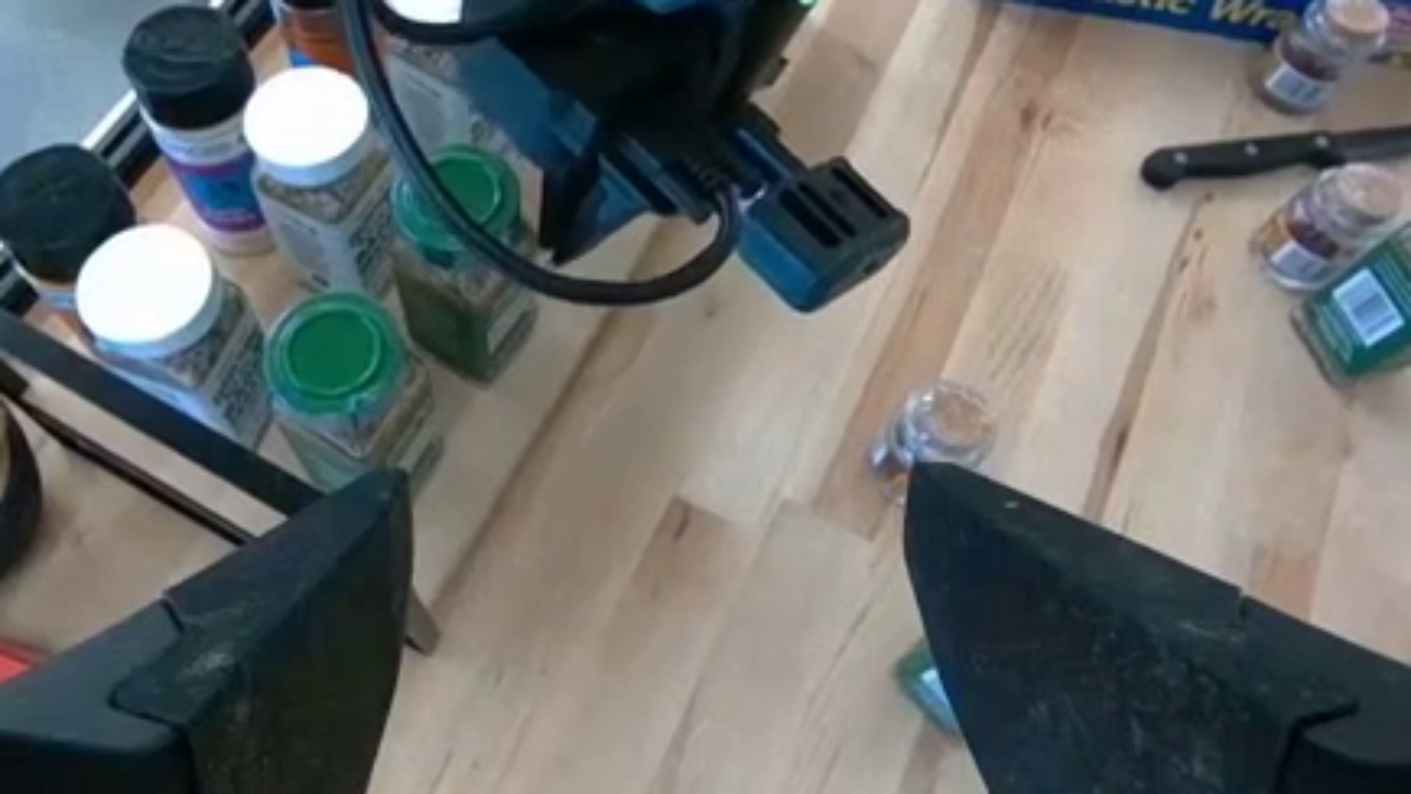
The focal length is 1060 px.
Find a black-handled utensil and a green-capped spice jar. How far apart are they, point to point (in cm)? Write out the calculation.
Black-handled utensil: at (1243, 157), depth: about 54.4 cm
Green-capped spice jar: at (346, 375), depth: about 33.1 cm
Gap across the image: about 43.8 cm
Depth gap = 54.4 - 33.1 = 21.3 cm
Straight-line distance = sqrt(gap across the image^2 + depth gap^2) = sqrt(43.8^2 + 21.3^2) = 48.7 cm
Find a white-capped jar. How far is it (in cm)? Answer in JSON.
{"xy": [167, 314], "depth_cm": 34.0}
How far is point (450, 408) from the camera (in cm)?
43.9
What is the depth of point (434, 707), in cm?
42.9
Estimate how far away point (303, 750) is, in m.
0.076
